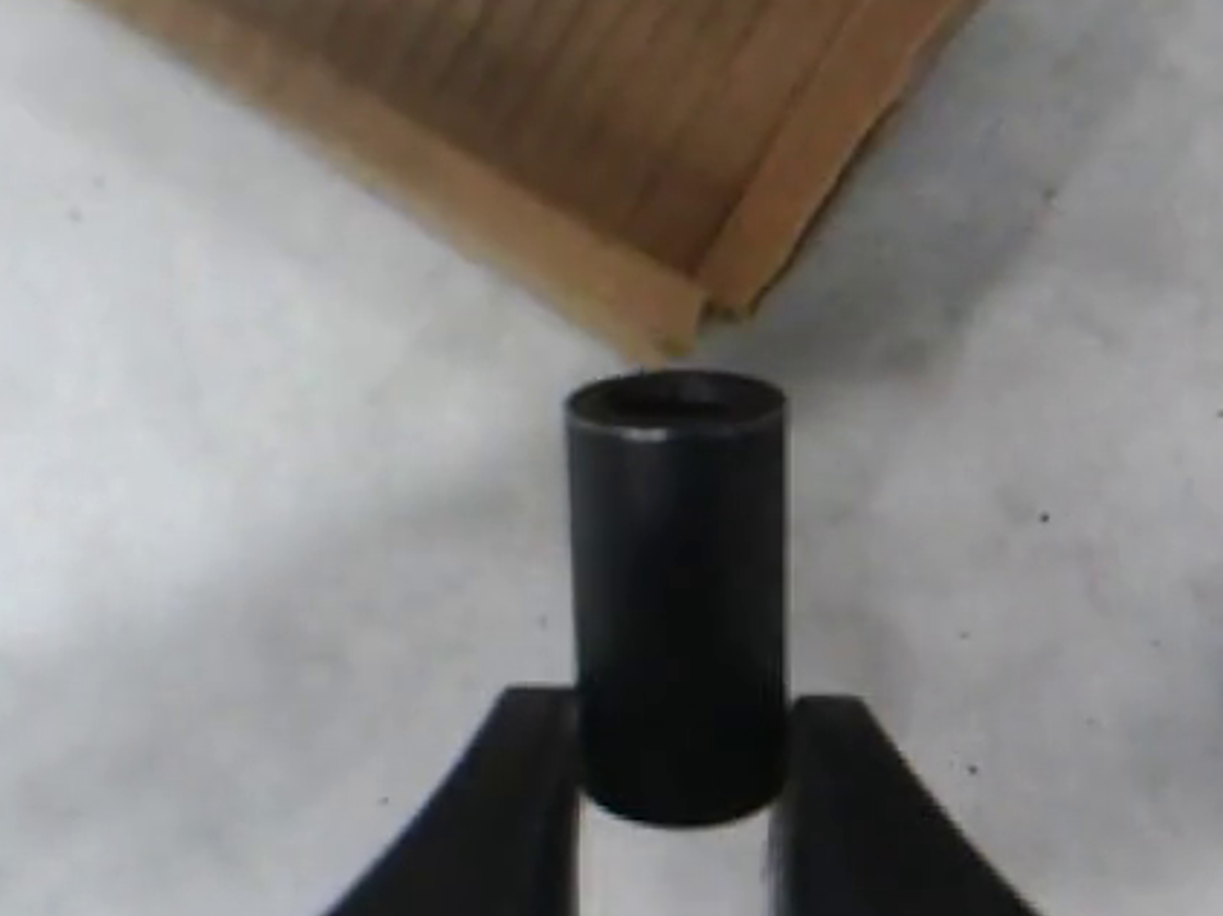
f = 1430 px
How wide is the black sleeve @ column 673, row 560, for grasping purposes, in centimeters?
1.7 centimeters
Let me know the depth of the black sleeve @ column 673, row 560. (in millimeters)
110 millimeters
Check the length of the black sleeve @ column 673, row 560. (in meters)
0.037 meters
